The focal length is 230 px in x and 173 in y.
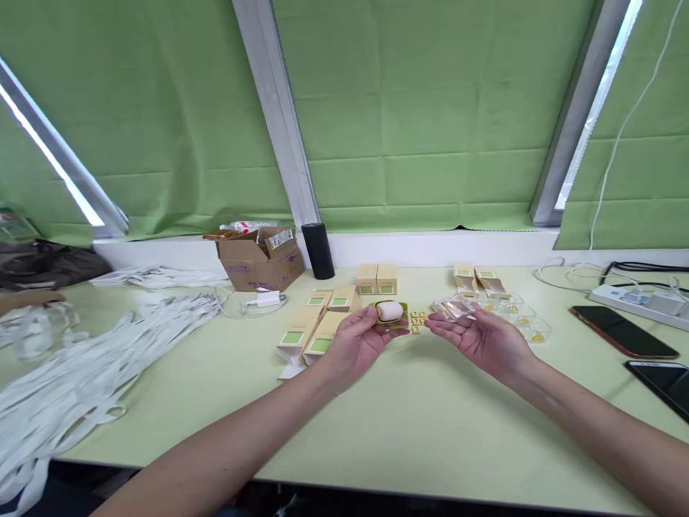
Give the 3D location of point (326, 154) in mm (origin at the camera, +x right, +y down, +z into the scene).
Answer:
(-51, -408, 686)

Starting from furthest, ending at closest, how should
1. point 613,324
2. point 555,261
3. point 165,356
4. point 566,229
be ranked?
point 613,324 → point 555,261 → point 566,229 → point 165,356

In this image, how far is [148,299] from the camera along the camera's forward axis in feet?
2.437

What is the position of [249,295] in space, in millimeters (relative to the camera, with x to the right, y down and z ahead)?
(-264, 136, 693)

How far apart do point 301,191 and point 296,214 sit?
10.1 cm

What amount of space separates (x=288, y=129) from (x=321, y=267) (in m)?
0.513

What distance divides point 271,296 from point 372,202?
48.1 cm

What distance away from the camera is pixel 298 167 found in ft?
2.318

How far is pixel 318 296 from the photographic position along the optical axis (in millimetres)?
548

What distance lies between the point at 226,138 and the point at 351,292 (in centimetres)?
67.8

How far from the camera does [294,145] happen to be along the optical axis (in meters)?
0.671

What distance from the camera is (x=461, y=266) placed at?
0.614 meters

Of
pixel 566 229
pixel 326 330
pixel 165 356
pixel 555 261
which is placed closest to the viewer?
pixel 326 330

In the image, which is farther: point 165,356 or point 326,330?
point 165,356

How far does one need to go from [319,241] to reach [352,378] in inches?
18.24

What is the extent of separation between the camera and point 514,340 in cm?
25.7

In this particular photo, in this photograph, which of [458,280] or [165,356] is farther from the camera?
[458,280]

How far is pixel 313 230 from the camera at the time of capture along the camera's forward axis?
25.96 inches

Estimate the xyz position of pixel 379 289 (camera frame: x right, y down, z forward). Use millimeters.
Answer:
(91, 106, 590)

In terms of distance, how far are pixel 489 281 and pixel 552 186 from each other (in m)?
0.426

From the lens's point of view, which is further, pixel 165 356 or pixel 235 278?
pixel 235 278

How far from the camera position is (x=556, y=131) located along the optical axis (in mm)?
524

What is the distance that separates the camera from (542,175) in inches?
23.10
